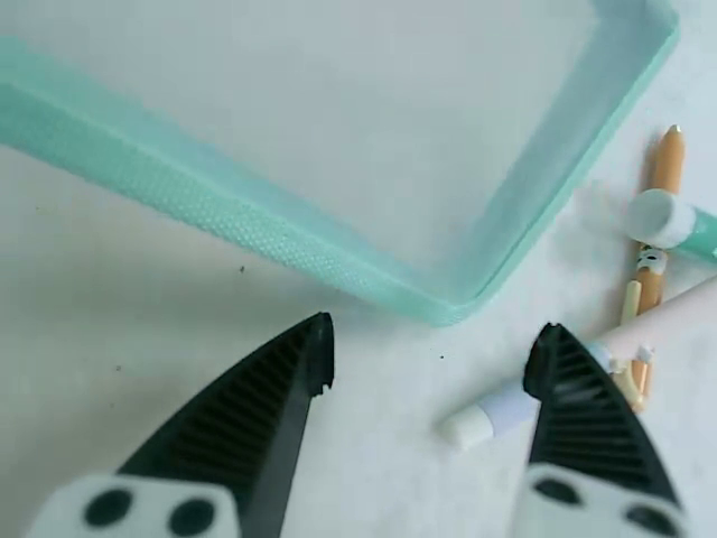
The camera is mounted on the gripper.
I want to know how far the white pen @ column 511, row 408 is from the camera. Report lengths in centimeters.
17.3 cm.
From the viewpoint of this shot, is point column 655, row 52 under 14 cm away?
No.
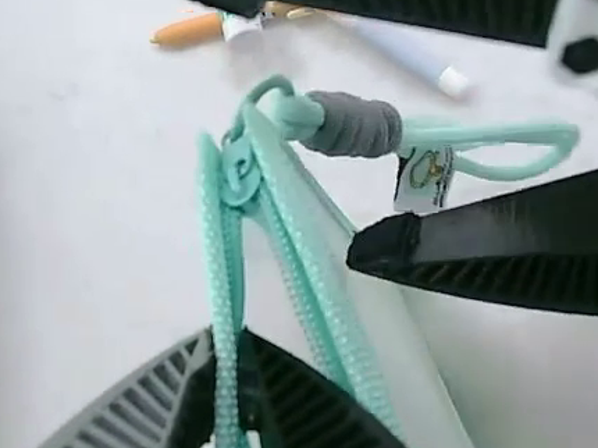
I want to know how far the white pen @ column 408, row 52 is from the camera. Report lengths in centimeters.
32.3 cm.
From the viewpoint of this shot, is the orange stick @ column 187, row 29 under 47 cm away?
Yes.
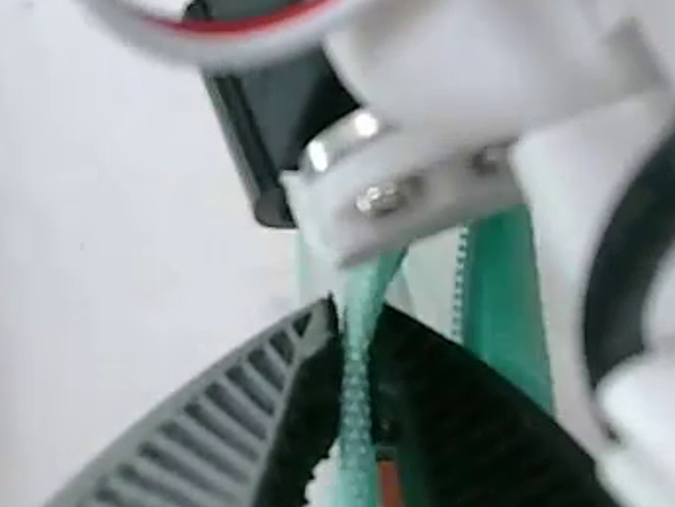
I want to know how far point column 26, row 280 is from the camera. Report lengths in centimeters.
50.1 cm.
From the viewpoint of this shot, is point column 294, row 282 under 20 cm away?
No.
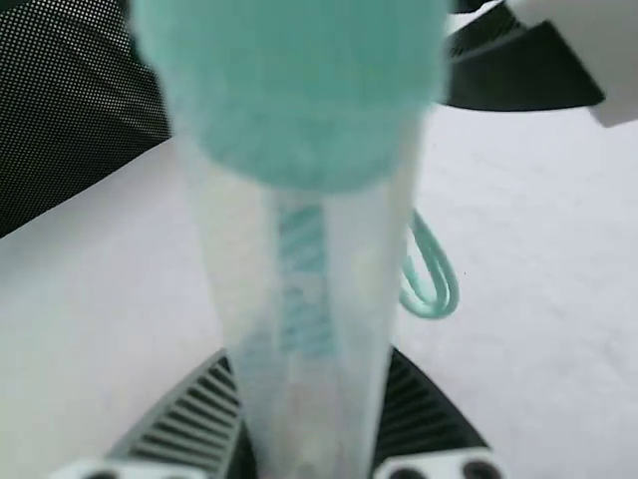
I want to know how far point column 493, row 358 is from the camera. Report lengths in centimeters.
23.7 cm.
From the viewpoint of this shot, is point column 58, row 364 under 10 cm away?
No.
